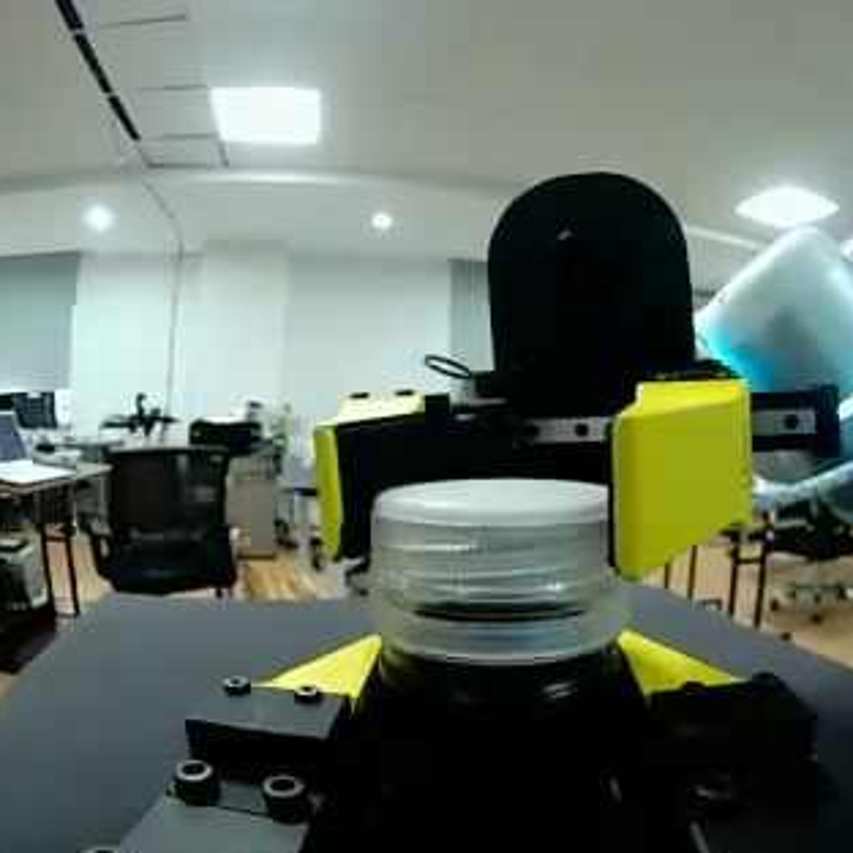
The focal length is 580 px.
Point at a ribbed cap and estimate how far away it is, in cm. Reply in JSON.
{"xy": [497, 565], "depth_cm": 8.4}
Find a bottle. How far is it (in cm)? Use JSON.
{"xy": [497, 829], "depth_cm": 7.4}
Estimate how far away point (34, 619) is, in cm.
167.0
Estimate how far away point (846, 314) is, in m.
0.278
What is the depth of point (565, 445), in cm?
17.5
